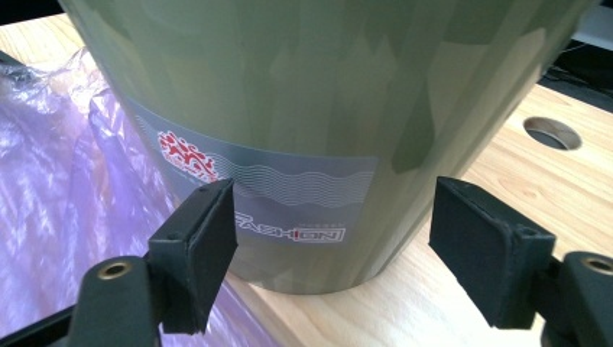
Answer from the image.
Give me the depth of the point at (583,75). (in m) About 1.608 m.
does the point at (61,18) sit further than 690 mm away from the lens No.
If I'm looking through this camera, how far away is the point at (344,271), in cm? About 16.0 cm.
